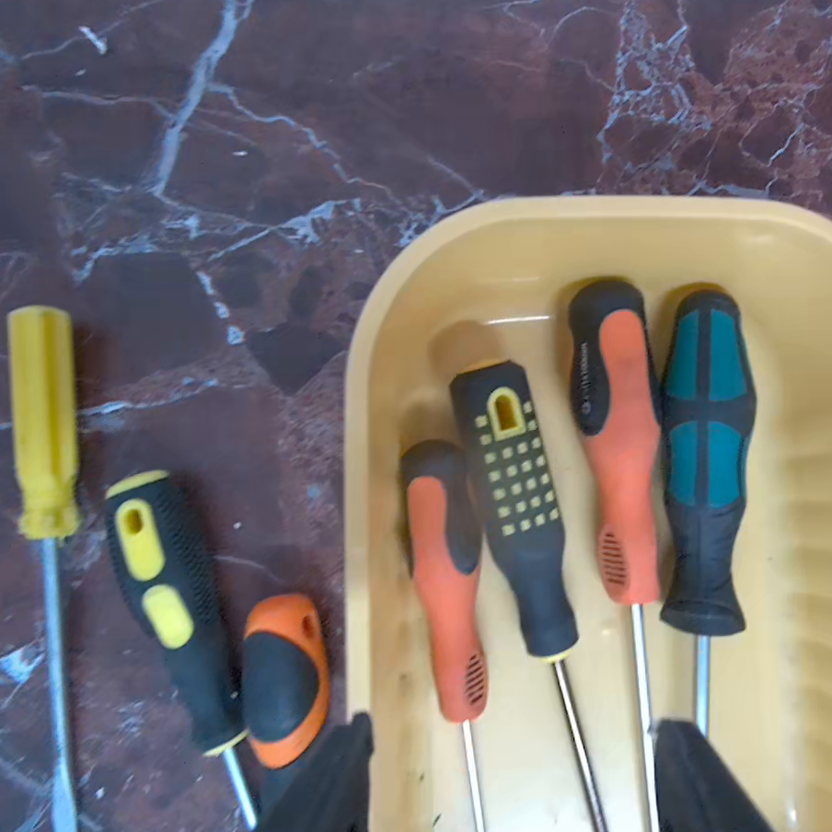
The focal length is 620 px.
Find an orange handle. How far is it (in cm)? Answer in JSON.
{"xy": [443, 520], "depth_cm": 19.4}
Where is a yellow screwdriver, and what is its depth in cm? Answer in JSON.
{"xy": [44, 401], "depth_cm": 19.4}
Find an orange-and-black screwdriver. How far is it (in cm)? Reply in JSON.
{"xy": [283, 631], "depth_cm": 19.0}
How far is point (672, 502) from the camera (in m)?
0.208
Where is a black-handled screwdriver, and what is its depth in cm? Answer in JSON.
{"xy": [160, 555], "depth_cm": 18.7}
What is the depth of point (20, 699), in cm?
20.0
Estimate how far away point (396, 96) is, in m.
0.235
